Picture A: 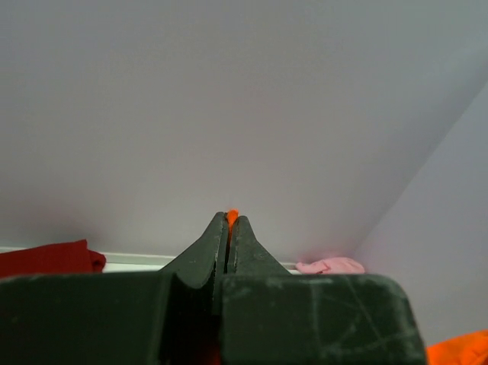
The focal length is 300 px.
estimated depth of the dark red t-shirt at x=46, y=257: 677 mm
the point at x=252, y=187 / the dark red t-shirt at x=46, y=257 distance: 517 mm
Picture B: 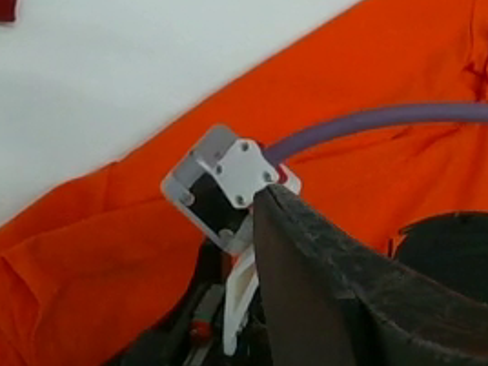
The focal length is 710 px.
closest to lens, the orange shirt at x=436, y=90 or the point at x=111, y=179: the point at x=111, y=179
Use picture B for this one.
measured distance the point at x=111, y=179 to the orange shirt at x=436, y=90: 254 mm
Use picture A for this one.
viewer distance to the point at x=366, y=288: 33 mm
